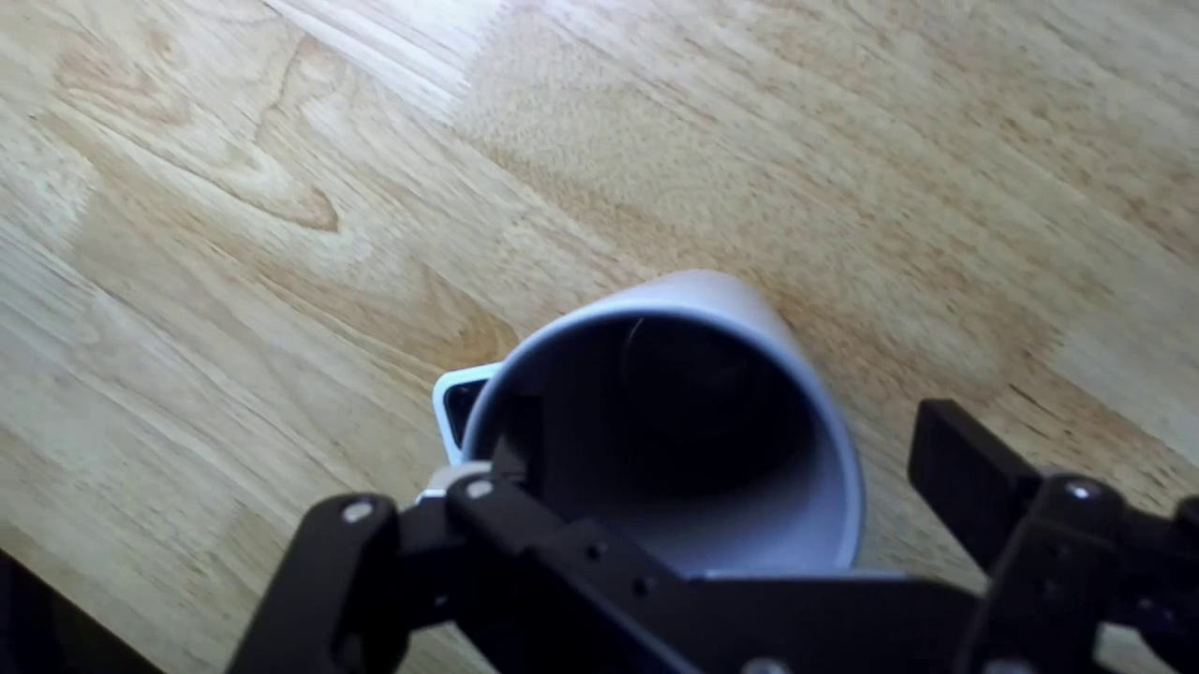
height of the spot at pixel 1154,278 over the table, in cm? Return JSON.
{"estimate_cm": 0.0}

